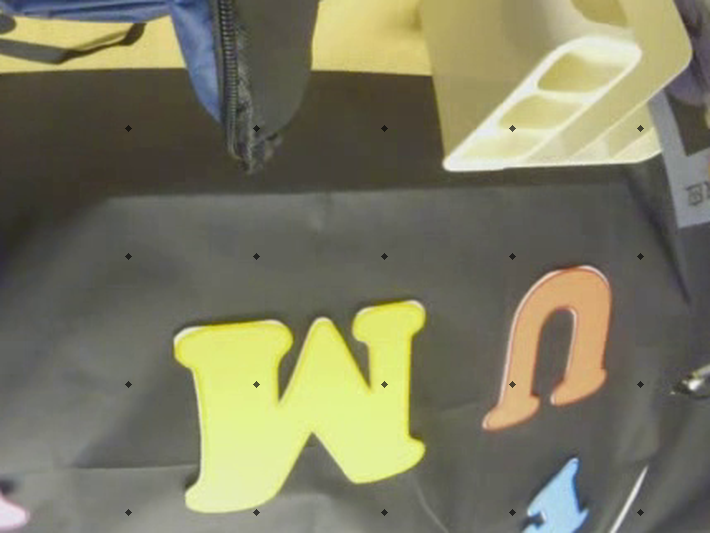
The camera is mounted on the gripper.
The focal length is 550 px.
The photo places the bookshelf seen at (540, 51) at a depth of 34.9 cm.
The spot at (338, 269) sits 69.8 cm from the camera.
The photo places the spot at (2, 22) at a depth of 39.6 cm.
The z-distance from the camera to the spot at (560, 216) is 88.9 cm.
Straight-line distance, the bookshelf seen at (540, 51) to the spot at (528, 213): 53.0 cm.
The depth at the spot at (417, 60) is 69.6 cm.
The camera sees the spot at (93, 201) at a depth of 54.6 cm.
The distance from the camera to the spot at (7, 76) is 51.2 cm.
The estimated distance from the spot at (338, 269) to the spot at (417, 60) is 33.3 cm.
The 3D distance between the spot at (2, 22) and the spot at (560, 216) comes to 87.1 cm.
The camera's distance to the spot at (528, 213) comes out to 85.4 cm.
